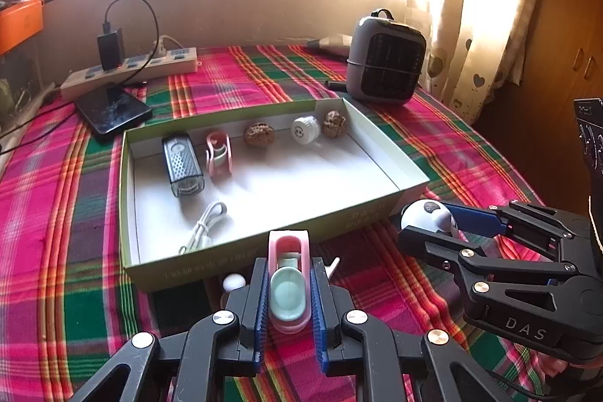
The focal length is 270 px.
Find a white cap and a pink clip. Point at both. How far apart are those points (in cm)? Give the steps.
White cap: pixel (304, 130), depth ≈ 25.9 cm
Pink clip: pixel (218, 151), depth ≈ 23.1 cm
Difference across the image ≈ 8.3 cm
Depth difference = 25.9 − 23.1 = 2.8 cm
Total distance = √(difference across the image² + depth difference²) = √(8.3² + 2.8²) = 8.8 cm
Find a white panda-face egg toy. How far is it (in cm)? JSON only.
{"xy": [428, 216], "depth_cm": 15.2}
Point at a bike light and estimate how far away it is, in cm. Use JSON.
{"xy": [183, 166], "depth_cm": 19.9}
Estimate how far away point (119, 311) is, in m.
0.138
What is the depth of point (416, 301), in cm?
17.0
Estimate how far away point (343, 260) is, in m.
0.190
